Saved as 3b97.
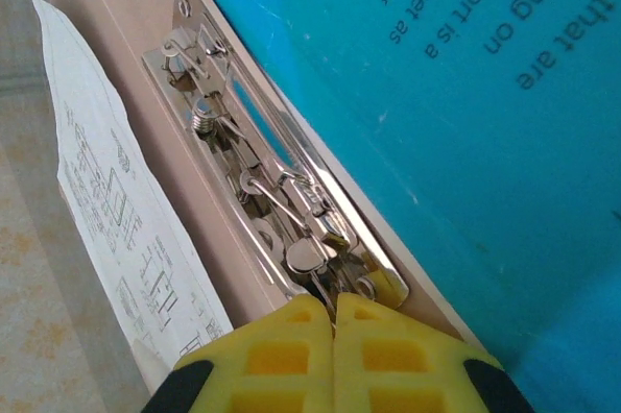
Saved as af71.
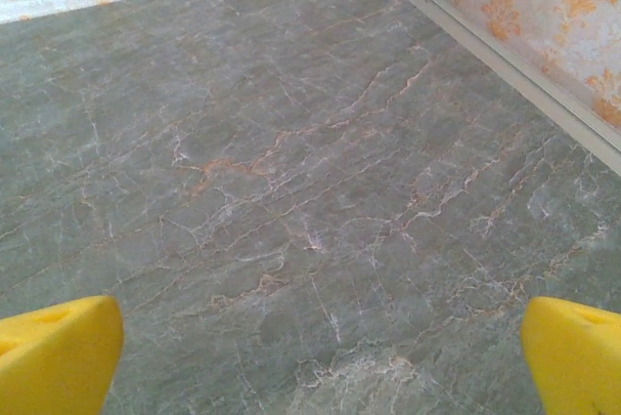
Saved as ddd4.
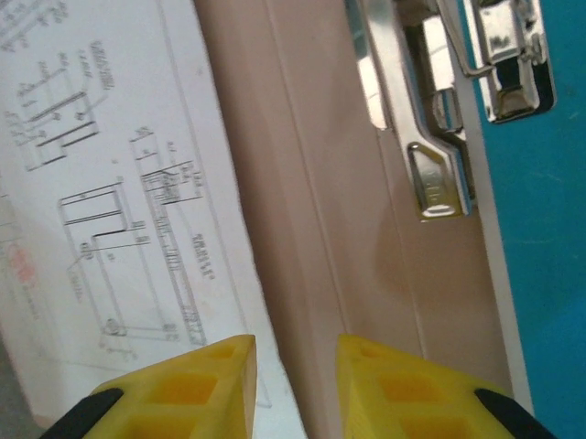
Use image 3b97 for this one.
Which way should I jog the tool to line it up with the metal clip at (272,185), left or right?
Left.

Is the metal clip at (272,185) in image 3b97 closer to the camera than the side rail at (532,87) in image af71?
Yep.

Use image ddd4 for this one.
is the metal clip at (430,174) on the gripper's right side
Yep.

